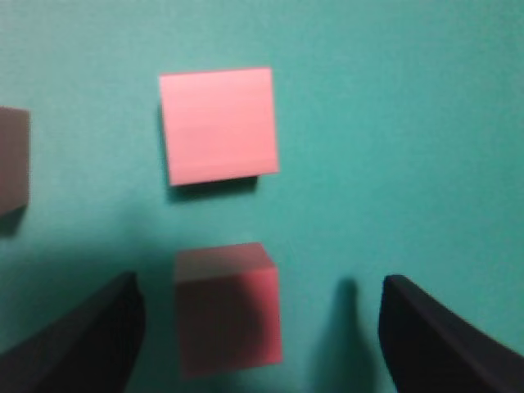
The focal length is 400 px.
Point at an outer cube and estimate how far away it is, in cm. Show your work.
Pixel: (13, 119)
Opposite edges: (14, 109), (14, 209)
Span in the image = 209 - 109 = 100 px
Actual span: about 2.9 cm
Distance from the camera = focal length * actual span / span in the image = 400 * 2.9 / 100 = 11.6 cm
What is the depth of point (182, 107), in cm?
10.5
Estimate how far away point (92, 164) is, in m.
0.128
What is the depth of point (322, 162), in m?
0.141
